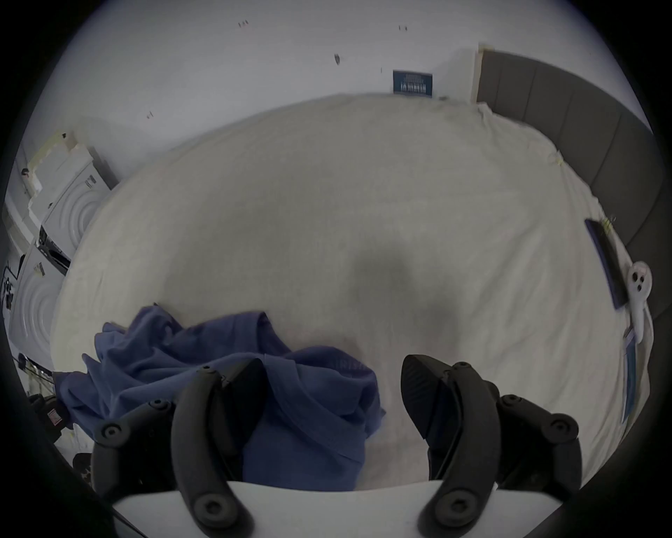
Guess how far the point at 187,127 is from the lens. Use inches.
25 in
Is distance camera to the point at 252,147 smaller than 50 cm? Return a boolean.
True
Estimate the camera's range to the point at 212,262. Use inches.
7 in
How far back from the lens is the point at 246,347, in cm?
11 cm
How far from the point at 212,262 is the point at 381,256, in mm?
173 mm
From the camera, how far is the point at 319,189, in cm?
23 cm
